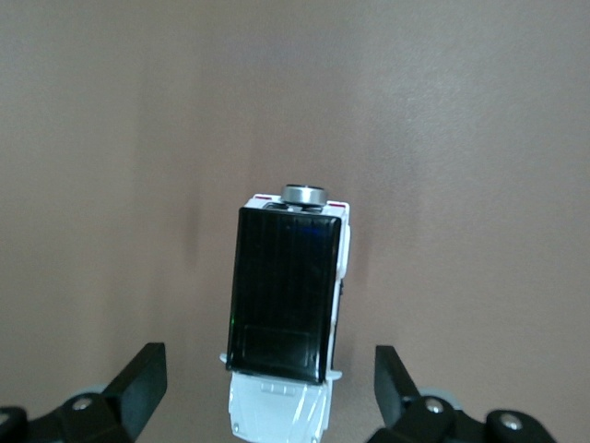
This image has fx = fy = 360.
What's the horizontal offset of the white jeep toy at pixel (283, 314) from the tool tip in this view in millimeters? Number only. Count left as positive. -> -5
